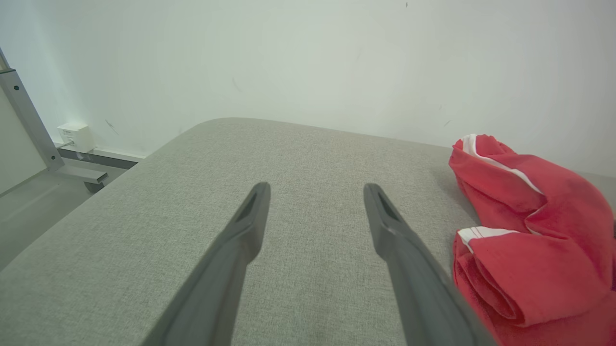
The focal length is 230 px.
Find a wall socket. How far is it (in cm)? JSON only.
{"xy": [72, 135], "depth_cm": 77.6}
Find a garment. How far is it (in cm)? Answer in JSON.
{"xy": [534, 231], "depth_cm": 22.0}
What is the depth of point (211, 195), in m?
0.277
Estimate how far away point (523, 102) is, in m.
0.553
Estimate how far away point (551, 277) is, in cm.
16.8
